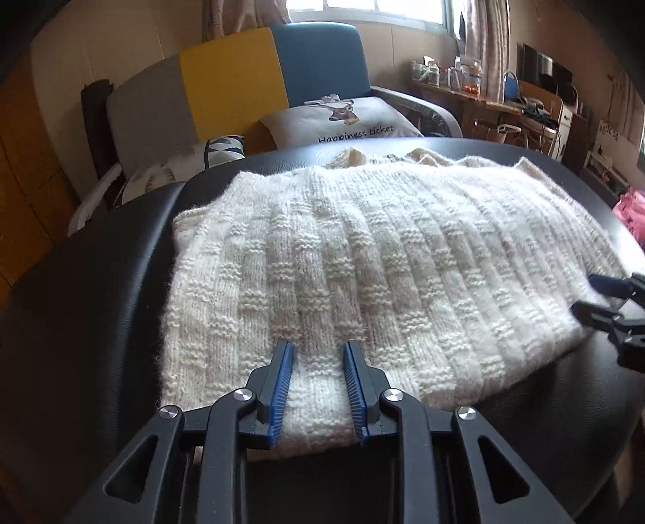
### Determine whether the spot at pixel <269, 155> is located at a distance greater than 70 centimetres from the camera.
no

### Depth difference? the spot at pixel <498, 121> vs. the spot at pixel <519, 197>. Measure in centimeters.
around 71 centimetres

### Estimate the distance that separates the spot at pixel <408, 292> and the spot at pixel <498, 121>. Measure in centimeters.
around 153 centimetres

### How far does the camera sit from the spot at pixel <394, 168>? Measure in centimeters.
around 21 centimetres

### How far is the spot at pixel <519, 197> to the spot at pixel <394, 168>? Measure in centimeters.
around 13 centimetres

